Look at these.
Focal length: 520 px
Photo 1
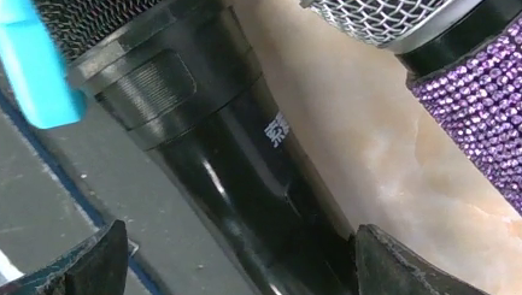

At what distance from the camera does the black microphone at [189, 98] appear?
4.9 inches
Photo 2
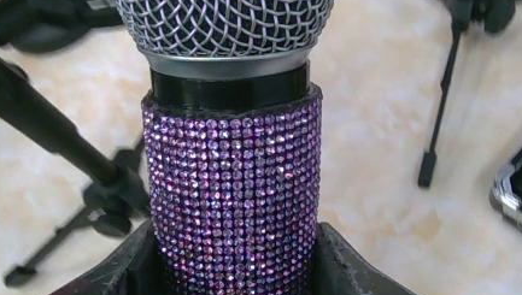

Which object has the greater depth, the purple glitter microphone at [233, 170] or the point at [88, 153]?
The point at [88, 153]
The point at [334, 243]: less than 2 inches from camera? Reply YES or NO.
NO
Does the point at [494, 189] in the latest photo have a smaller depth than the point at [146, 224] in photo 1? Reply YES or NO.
NO
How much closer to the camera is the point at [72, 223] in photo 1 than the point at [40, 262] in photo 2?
6.0 inches
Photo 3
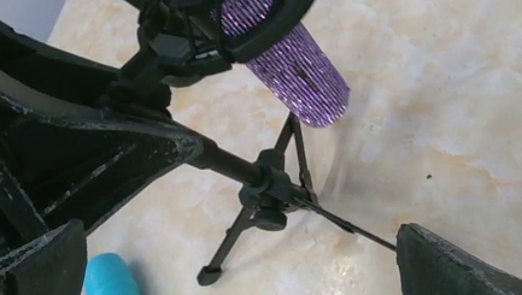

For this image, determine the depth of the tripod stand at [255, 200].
13.2 inches
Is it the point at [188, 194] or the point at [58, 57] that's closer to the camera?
The point at [58, 57]
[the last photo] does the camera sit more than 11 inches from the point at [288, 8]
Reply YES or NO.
NO
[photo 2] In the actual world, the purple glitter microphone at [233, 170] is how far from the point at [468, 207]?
9.7 inches
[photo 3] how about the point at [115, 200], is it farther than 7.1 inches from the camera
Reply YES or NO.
YES
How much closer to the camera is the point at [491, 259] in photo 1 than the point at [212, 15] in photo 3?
2.4 inches
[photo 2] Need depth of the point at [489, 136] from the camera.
12.8 inches
